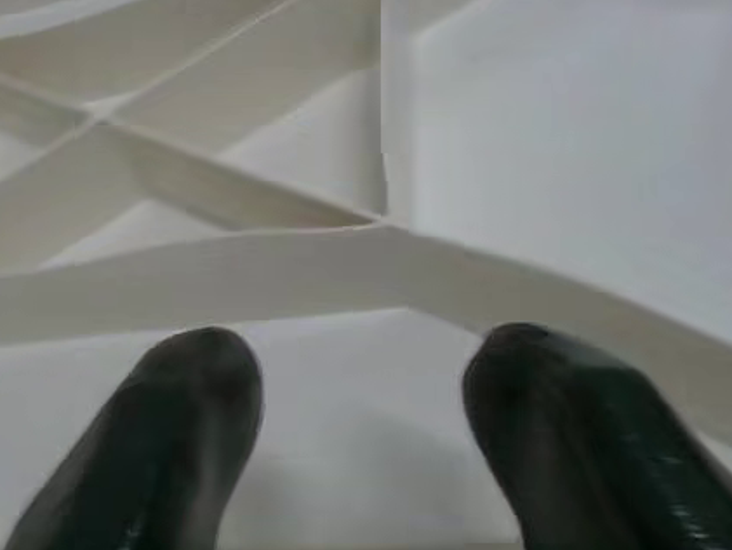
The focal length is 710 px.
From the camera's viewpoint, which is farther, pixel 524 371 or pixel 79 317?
pixel 79 317

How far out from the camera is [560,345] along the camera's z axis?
0.087 meters

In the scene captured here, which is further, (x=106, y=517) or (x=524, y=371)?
(x=524, y=371)

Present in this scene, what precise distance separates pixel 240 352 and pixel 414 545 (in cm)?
4.7

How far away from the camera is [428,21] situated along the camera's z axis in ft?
0.658

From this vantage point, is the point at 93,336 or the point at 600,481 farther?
the point at 93,336

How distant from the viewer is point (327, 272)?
0.492ft

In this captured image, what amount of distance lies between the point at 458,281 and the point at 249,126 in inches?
3.42

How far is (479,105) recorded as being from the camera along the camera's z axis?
18.0 centimetres

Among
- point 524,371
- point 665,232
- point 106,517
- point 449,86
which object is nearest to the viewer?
point 106,517

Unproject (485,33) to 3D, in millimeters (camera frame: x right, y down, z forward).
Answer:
(31, -64, 194)

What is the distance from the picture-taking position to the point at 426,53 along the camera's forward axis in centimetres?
19.5

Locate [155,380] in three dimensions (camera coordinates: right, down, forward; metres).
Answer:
(-0.023, 0.012, 0.075)

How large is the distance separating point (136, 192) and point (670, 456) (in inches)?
6.18

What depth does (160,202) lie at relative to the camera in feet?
0.611

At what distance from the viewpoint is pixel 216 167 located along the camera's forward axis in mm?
170

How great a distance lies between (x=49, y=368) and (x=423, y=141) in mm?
107

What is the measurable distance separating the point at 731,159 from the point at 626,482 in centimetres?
11.0

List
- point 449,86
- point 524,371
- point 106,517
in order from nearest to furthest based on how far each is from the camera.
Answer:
point 106,517 → point 524,371 → point 449,86

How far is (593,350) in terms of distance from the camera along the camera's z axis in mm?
85

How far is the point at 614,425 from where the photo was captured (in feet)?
0.221

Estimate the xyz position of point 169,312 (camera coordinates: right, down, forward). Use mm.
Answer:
(-46, 9, 160)
